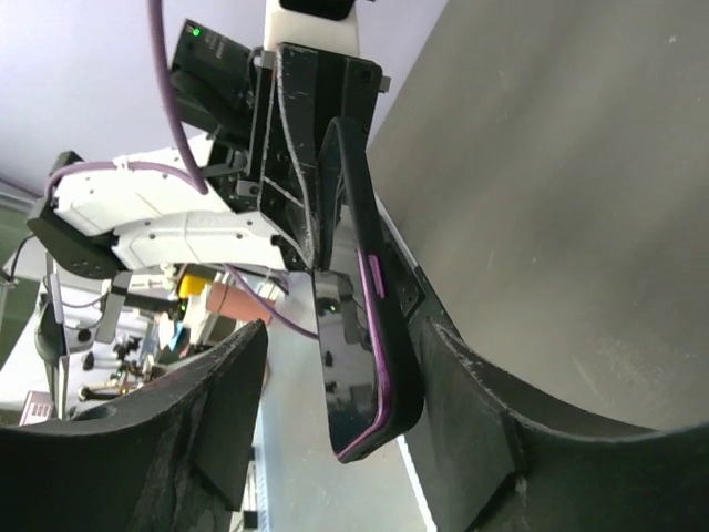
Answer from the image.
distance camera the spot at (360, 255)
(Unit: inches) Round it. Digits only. 6
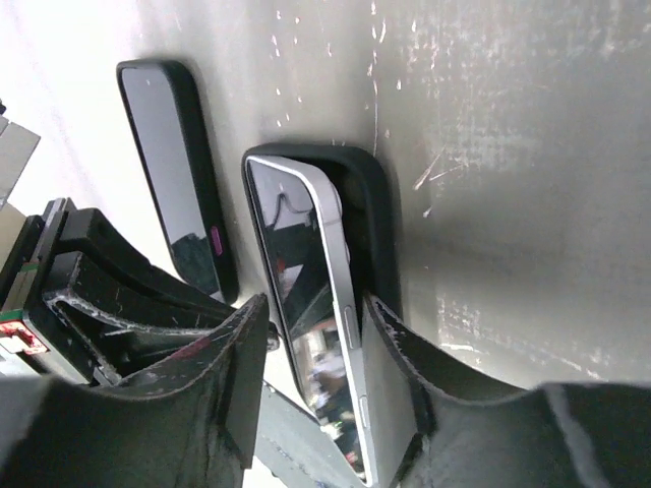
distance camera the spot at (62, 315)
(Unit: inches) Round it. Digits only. 6
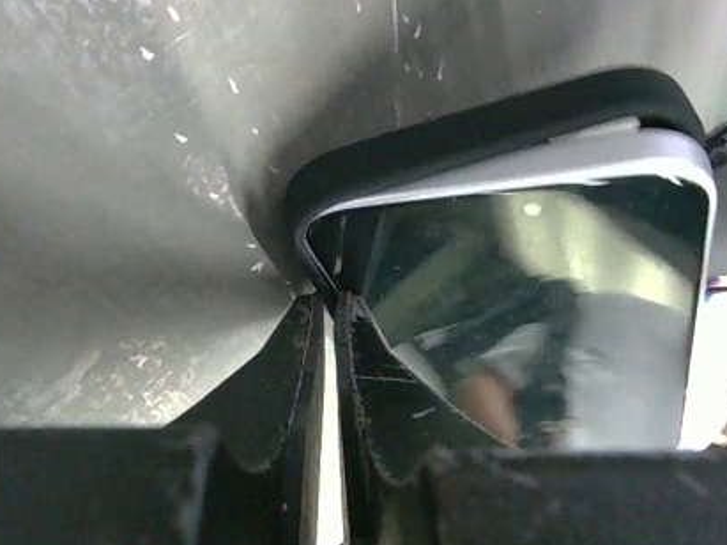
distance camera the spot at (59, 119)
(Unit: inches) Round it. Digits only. 4
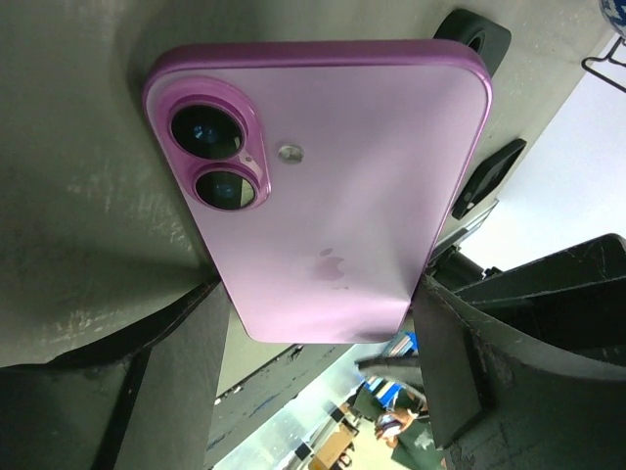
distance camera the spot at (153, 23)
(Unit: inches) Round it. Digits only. 3
